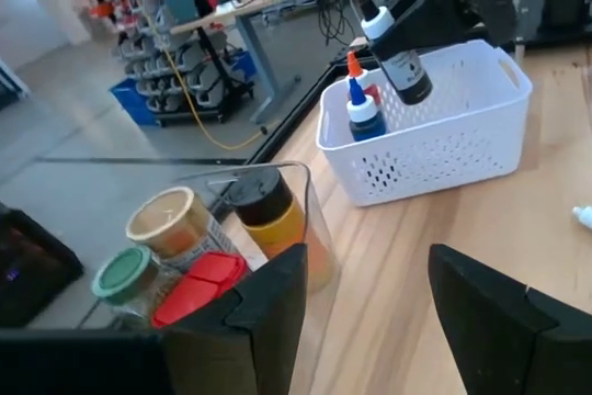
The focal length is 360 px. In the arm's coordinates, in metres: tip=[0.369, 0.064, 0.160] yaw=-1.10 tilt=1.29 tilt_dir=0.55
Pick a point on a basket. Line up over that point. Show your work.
Basket: pixel (456, 139)
Going straight down, the gripper lands: below the image
Offset right in the image ≈ 0.073 m
Offset up in the image ≈ 0.209 m
Image right, in the arm's axes = (cos(yaw), sin(yaw)) = (cos(-1.10), sin(-1.10)) = (0.454, -0.891)
Image up, in the arm's axes = (-sin(yaw), cos(yaw)) = (0.891, 0.454)
Move = offset right × image right + offset up × image up = 0.073 × (0.454, -0.891) + 0.209 × (0.891, 0.454) = (0.219, 0.030) m
Goal = tip + move = (0.369, 0.064) + (0.219, 0.030) = (0.588, 0.094) m
Distance to move = √(0.219² + 0.030²) = 0.221 m
Lined up before moving (within 0.02 m)? 0.221 ≥ 0.02, so no
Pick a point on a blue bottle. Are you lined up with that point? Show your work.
Blue bottle: pixel (363, 115)
Going straight down, the gripper lands: below the image
Offset right in the image ≈ -0.003 m
Offset up in the image ≈ 0.245 m
Image right, in the arm's axes = (cos(yaw), sin(yaw)) = (cos(-1.10), sin(-1.10)) = (0.454, -0.891)
Image up, in the arm's axes = (-sin(yaw), cos(yaw)) = (0.891, 0.454)
Move = offset right × image right + offset up × image up = -0.003 × (0.454, -0.891) + 0.245 × (0.891, 0.454) = (0.217, 0.114) m
Goal = tip + move = (0.369, 0.064) + (0.217, 0.114) = (0.586, 0.178) m
Distance to move = √(0.217² + 0.114²) = 0.245 m
Lined up (within 0.02 m)? 0.245 ≥ 0.02, so no
